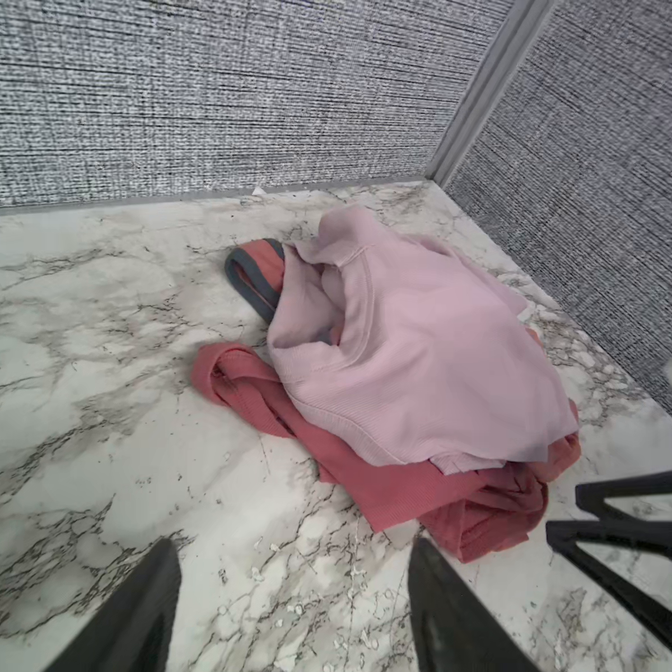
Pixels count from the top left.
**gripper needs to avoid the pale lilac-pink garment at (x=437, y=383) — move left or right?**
left

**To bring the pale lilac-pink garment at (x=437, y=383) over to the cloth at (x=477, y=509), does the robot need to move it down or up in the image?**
down

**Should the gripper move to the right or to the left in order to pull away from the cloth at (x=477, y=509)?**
left

